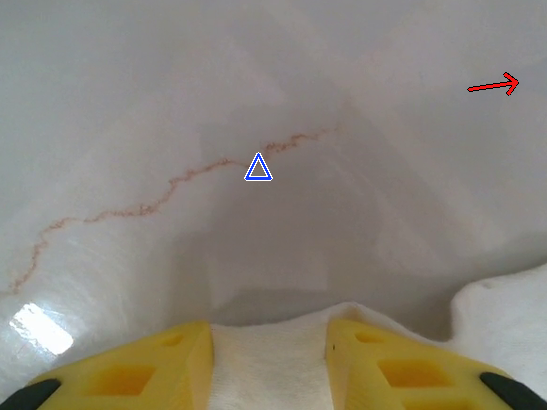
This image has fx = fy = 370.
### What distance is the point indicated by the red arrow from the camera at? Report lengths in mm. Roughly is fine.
87

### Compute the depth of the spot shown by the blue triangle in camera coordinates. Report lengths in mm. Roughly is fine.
88

